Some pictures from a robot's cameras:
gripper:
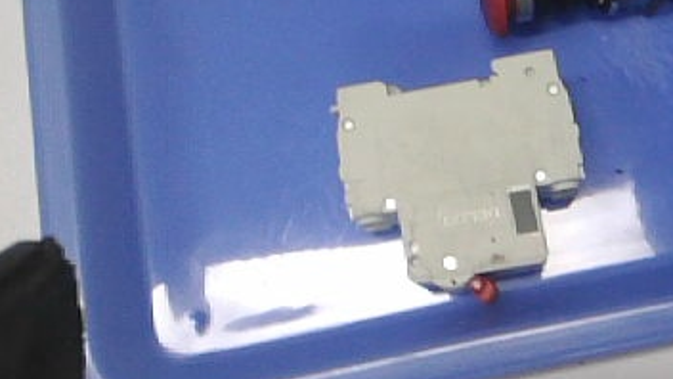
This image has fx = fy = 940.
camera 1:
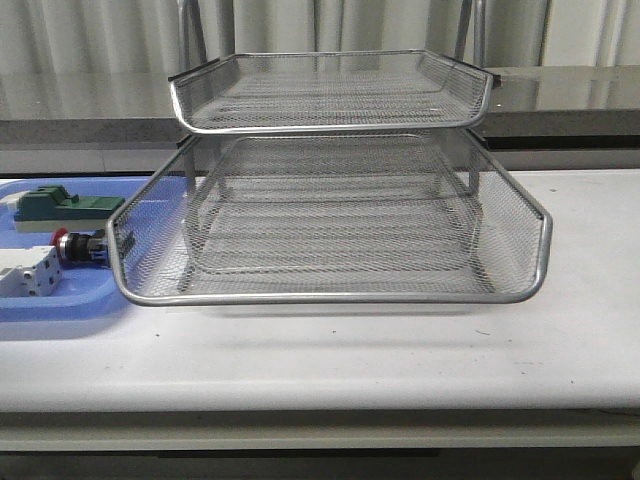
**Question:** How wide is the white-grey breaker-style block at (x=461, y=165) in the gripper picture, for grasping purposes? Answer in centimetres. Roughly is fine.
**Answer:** 8

